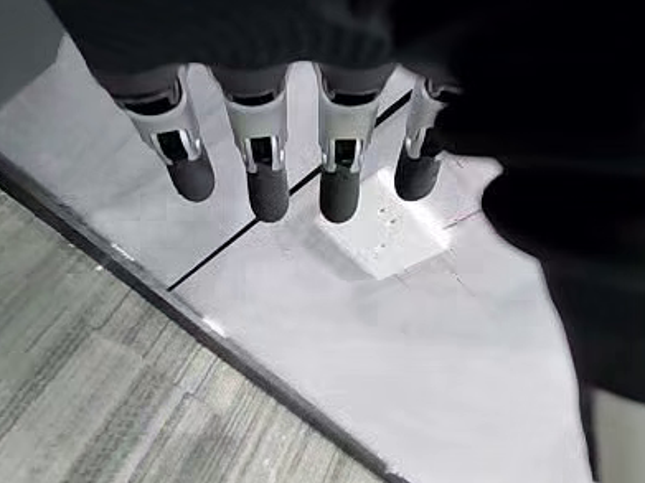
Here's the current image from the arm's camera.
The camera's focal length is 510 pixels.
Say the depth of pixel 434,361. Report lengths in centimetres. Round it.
54 centimetres

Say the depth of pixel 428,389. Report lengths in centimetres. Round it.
58 centimetres

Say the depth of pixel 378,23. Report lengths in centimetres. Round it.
7 centimetres

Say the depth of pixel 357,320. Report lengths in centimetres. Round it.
57 centimetres

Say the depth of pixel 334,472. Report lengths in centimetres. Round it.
74 centimetres

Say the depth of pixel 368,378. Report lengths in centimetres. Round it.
63 centimetres

